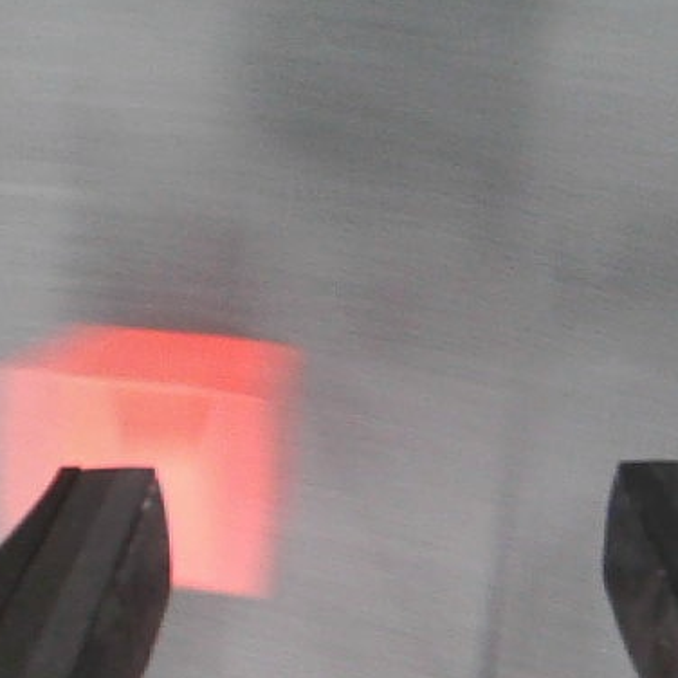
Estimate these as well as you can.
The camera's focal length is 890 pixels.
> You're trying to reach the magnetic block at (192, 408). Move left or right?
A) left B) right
A
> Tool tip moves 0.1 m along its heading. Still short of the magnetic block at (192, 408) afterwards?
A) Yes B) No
B
